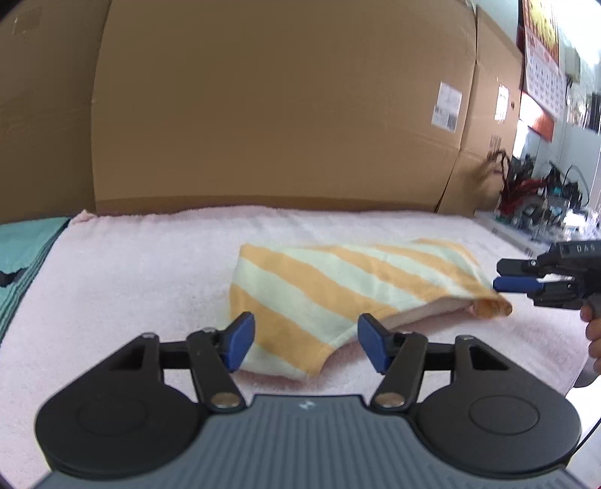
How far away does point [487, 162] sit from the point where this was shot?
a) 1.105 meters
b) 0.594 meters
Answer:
b
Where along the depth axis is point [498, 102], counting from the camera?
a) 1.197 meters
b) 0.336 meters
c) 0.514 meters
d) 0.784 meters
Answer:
c
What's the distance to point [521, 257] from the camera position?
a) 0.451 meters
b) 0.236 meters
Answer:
a
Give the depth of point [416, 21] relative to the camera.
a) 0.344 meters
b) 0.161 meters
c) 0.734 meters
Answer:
a
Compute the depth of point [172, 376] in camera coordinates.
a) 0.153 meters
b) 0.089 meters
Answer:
a
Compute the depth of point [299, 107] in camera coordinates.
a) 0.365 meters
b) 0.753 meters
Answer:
a
